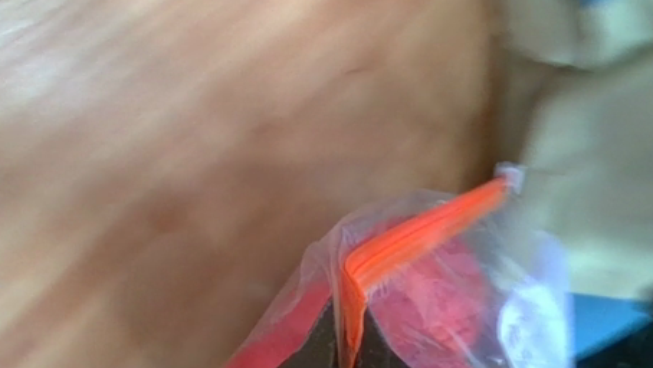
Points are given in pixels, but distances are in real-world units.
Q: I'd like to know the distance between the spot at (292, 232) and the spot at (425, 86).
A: I get 10.1 centimetres.
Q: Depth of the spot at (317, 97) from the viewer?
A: It's about 25.4 centimetres away.
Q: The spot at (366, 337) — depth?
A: Approximately 11.4 centimetres.
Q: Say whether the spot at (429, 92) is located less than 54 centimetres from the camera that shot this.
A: Yes.
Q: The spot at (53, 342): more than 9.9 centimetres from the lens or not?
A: Yes.
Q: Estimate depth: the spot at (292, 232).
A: About 26.5 centimetres.
